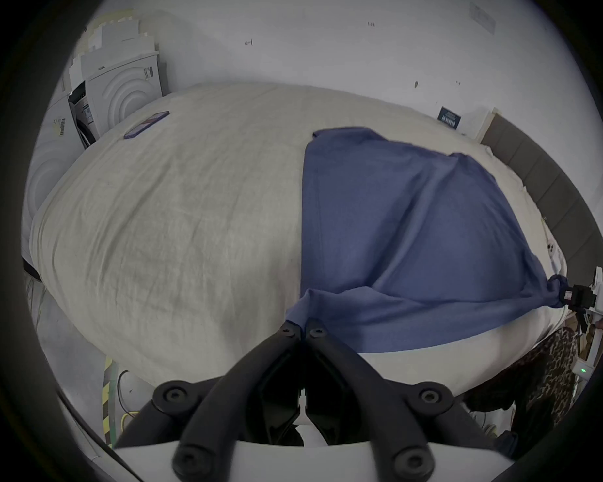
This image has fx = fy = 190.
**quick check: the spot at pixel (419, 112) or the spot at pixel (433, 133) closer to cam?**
The spot at pixel (433, 133)

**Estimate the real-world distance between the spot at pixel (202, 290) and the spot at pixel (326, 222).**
14.0 cm

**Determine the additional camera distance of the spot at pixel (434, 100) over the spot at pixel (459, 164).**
37.2 cm

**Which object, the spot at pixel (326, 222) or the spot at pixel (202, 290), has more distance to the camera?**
The spot at pixel (326, 222)

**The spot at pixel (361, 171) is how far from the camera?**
25.5 cm

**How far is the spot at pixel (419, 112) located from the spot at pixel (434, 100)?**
15.2 cm

